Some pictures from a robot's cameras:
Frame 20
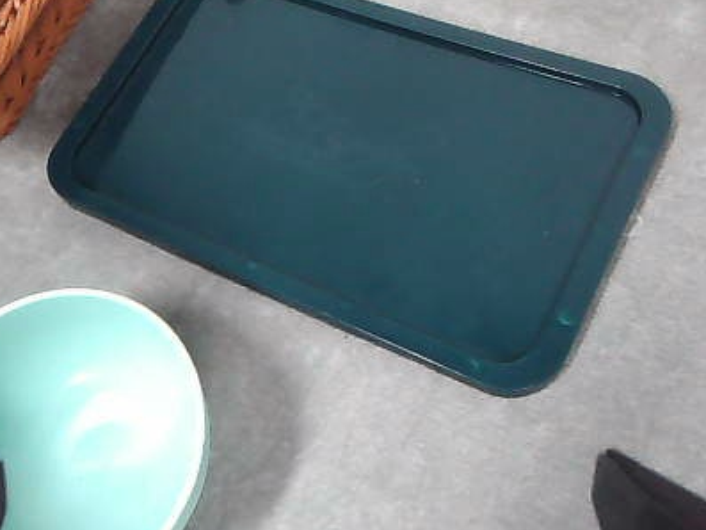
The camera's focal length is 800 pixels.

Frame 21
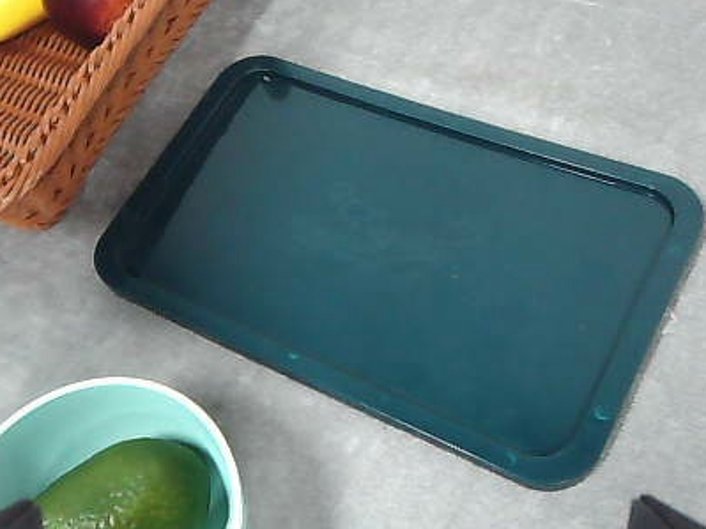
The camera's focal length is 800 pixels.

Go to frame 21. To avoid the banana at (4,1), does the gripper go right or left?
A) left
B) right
B
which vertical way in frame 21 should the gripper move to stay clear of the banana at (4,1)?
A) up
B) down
B
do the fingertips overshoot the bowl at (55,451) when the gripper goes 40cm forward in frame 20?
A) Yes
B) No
A
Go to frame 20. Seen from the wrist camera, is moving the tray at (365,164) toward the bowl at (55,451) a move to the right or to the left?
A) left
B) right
A
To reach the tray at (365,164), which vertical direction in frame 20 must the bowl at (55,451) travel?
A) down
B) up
B
